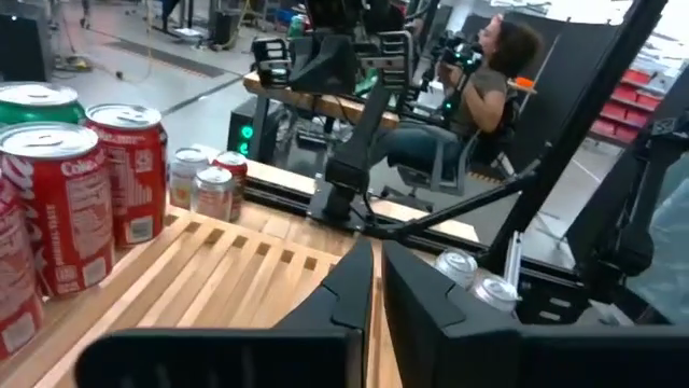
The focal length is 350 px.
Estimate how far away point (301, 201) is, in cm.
80.0
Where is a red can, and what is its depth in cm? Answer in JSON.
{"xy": [125, 124], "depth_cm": 27.8}
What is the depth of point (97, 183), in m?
0.25
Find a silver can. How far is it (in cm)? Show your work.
Location: (455, 263)
Edges: (441, 254), (474, 276)
Size in the image = sqrt((474 - 441)^2 + (276 - 254)^2) = 40 px
True size: about 6.1 cm
Distance from the camera = focal length * true size / size in the image = 350 * 6.1 / 40 = 53.4 cm
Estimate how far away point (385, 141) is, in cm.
203.3
